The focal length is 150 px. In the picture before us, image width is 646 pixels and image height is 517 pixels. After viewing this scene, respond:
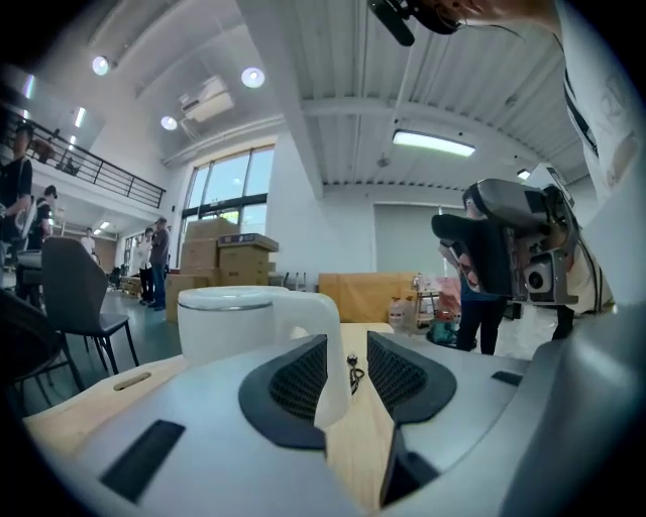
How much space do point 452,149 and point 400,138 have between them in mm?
813

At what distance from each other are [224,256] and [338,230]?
2235mm

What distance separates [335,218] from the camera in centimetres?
326.8

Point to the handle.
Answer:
[330,348]

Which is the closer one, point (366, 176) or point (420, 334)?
point (420, 334)

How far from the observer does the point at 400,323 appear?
2.694m

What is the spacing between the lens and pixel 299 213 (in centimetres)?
328.2

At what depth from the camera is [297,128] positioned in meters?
1.494

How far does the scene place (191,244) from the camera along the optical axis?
1.925 meters

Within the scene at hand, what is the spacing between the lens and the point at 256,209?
11.781ft

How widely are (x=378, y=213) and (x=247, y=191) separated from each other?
3.382 m

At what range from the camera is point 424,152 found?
2048mm

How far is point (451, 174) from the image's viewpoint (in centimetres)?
243.8

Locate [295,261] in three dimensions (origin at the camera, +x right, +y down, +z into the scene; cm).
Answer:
(-66.5, 6.4, 322.6)

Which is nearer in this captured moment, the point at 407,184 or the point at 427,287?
the point at 427,287

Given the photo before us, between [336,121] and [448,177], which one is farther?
[448,177]

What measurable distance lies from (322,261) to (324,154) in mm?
2040

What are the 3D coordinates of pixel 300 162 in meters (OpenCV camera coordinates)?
(-0.630, -2.325, 3.317)
